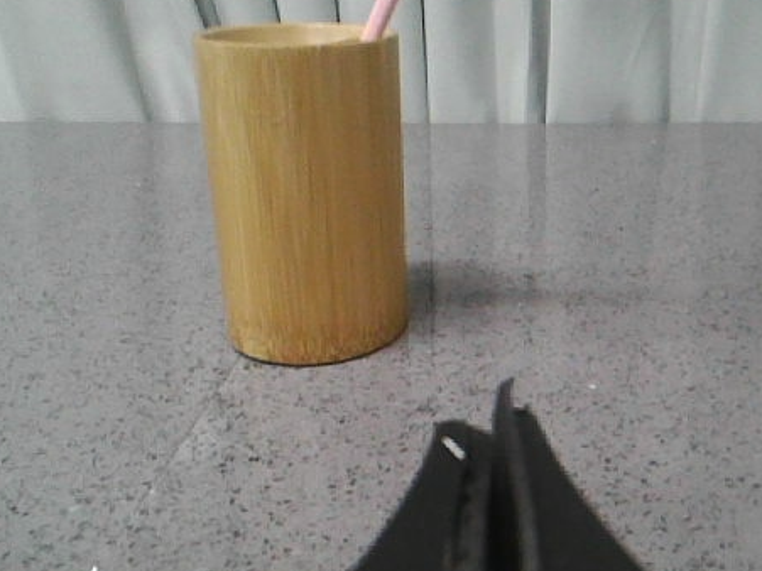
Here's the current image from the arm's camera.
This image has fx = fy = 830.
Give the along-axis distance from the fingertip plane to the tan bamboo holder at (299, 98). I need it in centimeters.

21.0

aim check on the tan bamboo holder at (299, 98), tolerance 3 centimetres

No

